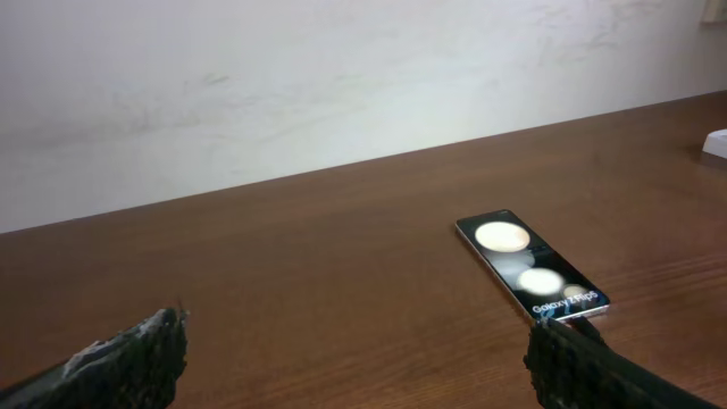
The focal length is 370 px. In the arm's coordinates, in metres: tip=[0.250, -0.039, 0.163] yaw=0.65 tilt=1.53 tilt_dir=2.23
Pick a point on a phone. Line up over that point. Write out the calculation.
Phone: at (557, 294)
Going straight down, the gripper lands: below the picture
Offset right in the picture: about 0.148 m
Offset up in the picture: about 0.178 m
Picture right, in the arm's axes = (cos(yaw), sin(yaw)) = (cos(0.65), sin(0.65)) = (0.796, 0.605)
Picture up, in the arm's axes = (-sin(yaw), cos(yaw)) = (-0.605, 0.796)
Move = offset right * picture right + offset up * picture up = 0.148 * (0.796, 0.605) + 0.178 * (-0.605, 0.796) = (0.010, 0.231) m
Goal = tip + move = (0.250, -0.039) + (0.010, 0.231) = (0.260, 0.192) m
Length of the move = sqrt(0.010^2 + 0.231^2) = 0.231 m
Already lined up (within 0.02 m)? 0.231 >= 0.02, so no
